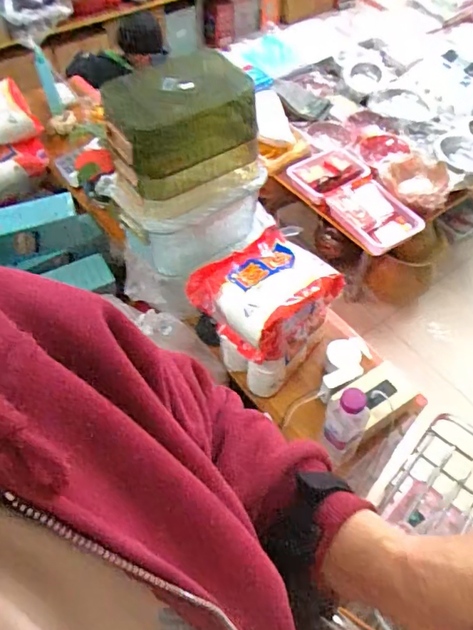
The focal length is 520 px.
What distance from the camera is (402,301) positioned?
91.13 inches

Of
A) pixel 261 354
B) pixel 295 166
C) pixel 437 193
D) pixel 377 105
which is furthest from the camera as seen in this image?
pixel 377 105

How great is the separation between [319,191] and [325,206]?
98 mm

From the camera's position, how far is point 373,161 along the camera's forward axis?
87.93 inches

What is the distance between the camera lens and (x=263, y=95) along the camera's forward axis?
2.547 meters

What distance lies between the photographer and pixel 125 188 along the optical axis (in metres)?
0.914

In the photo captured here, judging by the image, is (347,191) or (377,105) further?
(377,105)

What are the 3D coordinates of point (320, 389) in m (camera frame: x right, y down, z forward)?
(0.164, 0.144, 1.001)

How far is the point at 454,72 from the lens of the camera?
2.465 meters

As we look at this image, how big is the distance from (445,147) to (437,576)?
2.202 metres

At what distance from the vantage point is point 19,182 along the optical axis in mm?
1471

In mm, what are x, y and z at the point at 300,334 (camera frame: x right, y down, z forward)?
(120, 35, 962)

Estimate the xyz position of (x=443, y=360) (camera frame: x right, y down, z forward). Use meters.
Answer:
(0.948, 0.206, 2.318)

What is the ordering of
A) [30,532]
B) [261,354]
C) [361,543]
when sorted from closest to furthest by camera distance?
1. [30,532]
2. [361,543]
3. [261,354]

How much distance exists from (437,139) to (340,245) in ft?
2.273

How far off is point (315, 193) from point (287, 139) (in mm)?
519

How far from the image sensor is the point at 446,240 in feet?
7.285

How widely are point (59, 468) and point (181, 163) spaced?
0.735 metres

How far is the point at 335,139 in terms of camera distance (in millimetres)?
2412

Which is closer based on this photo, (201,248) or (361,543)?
(361,543)

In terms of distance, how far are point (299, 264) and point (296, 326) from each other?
0.113 metres

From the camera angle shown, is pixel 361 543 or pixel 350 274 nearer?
pixel 361 543

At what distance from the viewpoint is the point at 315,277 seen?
0.902 m
